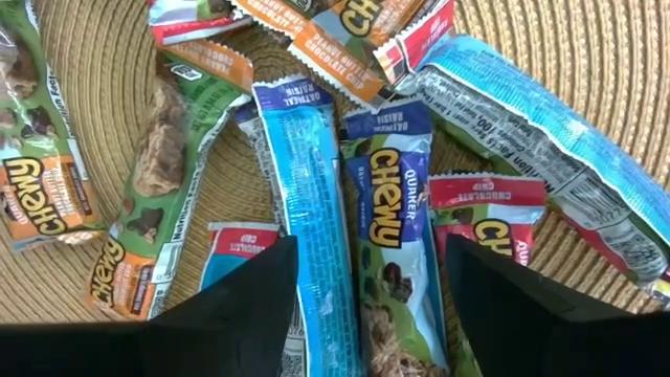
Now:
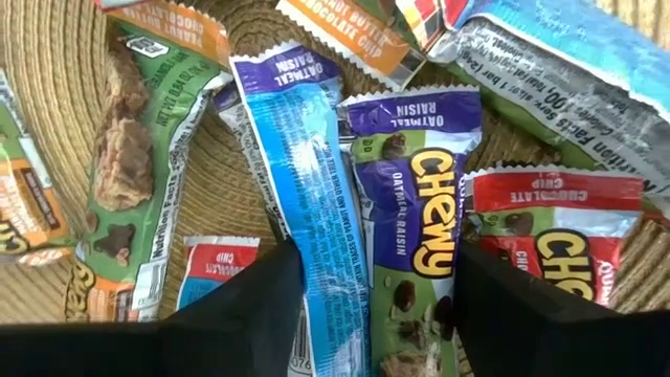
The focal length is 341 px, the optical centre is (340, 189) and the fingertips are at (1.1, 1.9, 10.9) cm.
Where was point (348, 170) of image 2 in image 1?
[335, 170]
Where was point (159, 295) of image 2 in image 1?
[173, 273]
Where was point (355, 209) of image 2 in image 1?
[338, 201]
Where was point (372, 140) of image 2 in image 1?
[353, 143]
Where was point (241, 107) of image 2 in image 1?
[257, 119]
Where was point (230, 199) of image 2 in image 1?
[238, 195]
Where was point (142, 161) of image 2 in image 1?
[176, 158]
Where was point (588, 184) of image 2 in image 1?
[511, 187]
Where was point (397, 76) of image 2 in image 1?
[374, 103]
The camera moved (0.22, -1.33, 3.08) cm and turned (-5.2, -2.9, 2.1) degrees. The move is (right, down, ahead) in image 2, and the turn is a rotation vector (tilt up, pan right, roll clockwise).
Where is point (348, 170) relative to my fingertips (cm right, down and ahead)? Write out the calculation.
Match in image 1: (335, 170)
Lens distortion: small
With the camera's turn undone = (335, 170) rotated by (5.2, 2.9, -2.1) degrees = (351, 139)
Parallax in y = 139 - 170 = -31 px
Pixels from centre = 139 - 189 = -50 px
Depth = (focal length × move down - pixels from centre × move ahead) / parallax = (341 × (-1.33) - (-50) × 3.08) / (-31) = (-453.53 - (-154)) / (-31) = -299.53 / (-31) = 9.7 cm
Right of the camera = (x - centre x) × depth / focal length = (348 - 340) × 9.7 / 341 = 0.2 cm
Down from the camera = (y - centre y) × depth / focal length = (170 - 189) × 9.7 / 341 = -0.5 cm
Offset = (right, down, depth) - fingertips = (0.2, -0.5, 9.7) - (1.1, 1.9, 10.9) = (-0.9, -2.4, -1.2) cm
Would closing now pinch that exact spot? no
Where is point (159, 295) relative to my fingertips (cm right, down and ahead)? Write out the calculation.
Match in image 1: (173, 273)
Lens distortion: small
With the camera's turn undone = (173, 273) rotated by (5.2, 2.9, -2.1) degrees = (199, 245)
Parallax in y = 245 - 295 = -50 px
Pixels from centre = 245 - 189 = 56 px
Depth = (focal length × move down - pixels from centre × move ahead) / parallax = (341 × (-1.33) - 56 × 3.08) / (-50) = (-453.53 - 172.48) / (-50) = -626.01 / (-50) = 12.5 cm
Right of the camera = (x - centre x) × depth / focal length = (159 - 340) × 12.5 / 341 = -6.6 cm
Down from the camera = (y - centre y) × depth / focal length = (295 - 189) × 12.5 / 341 = 3.9 cm
Offset = (right, down, depth) - fingertips = (-6.6, 3.9, 12.5) - (1.1, 1.9, 10.9) = (-7.7, 2.0, 1.6) cm
Would closing now pinch that exact spot? no
